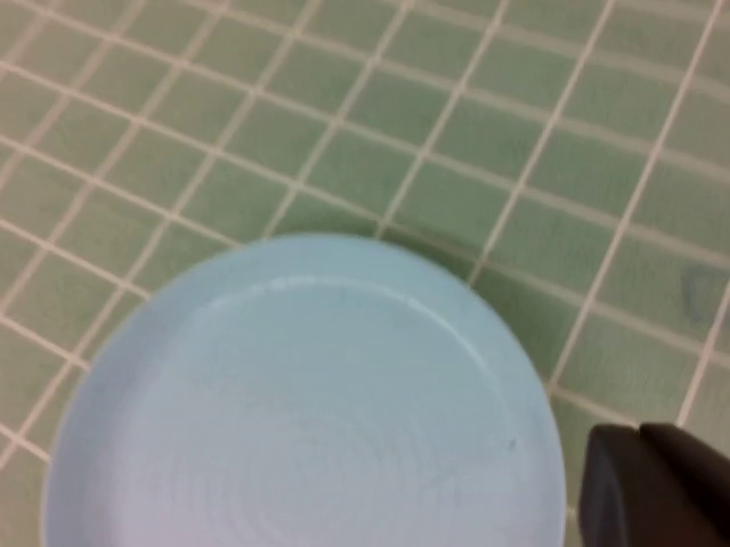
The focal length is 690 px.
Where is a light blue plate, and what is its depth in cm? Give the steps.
Pixel: (317, 392)
Edge pixels: (79, 391), (542, 391)
Span in the image = 542 - 79 = 463 px
Real span ≈ 19.3 cm
Depth = focal length · real span / span in the image = 690 · 19.3 / 463 = 28.8 cm
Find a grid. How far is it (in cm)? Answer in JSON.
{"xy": [441, 150], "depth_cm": 33.7}
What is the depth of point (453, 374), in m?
0.289
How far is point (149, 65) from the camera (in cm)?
38.3
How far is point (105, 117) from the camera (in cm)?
37.3
